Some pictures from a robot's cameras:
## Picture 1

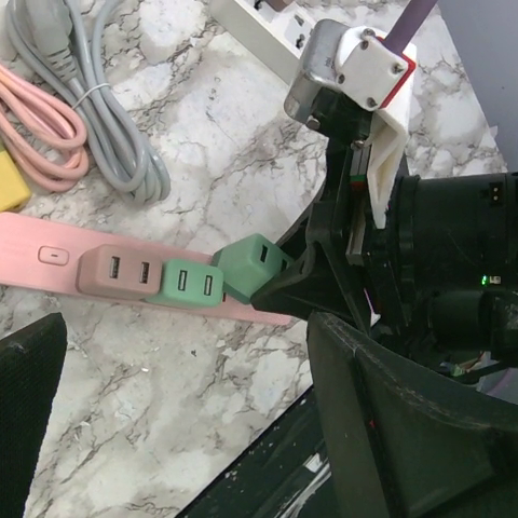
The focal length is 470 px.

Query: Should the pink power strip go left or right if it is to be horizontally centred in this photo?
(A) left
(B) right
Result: B
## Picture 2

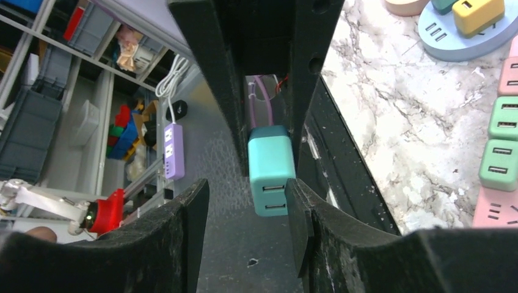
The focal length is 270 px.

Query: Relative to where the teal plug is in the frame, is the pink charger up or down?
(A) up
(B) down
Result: B
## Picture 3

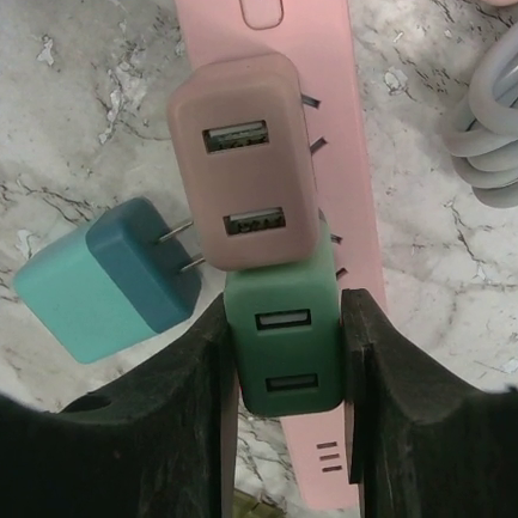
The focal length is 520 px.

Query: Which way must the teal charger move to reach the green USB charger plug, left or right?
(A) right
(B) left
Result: A
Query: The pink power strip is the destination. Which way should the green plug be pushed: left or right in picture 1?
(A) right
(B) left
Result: B
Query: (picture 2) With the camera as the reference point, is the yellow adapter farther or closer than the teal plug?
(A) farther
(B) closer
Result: A
